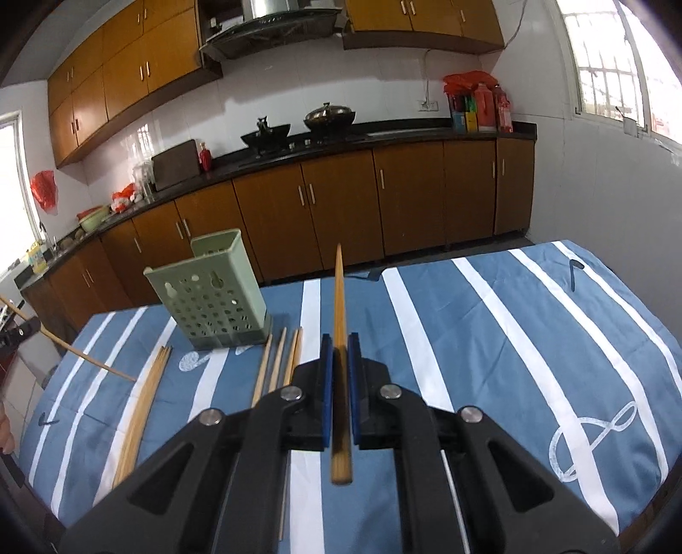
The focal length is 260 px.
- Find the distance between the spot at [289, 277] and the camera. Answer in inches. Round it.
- Somewhere near 64 inches.
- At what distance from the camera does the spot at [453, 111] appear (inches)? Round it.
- Roughly 59 inches.
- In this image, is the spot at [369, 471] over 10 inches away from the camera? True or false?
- False.
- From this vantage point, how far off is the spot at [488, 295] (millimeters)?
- Close to 343 millimeters.
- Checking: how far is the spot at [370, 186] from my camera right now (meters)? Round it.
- About 1.35 meters.
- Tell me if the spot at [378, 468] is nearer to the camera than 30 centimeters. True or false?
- True.
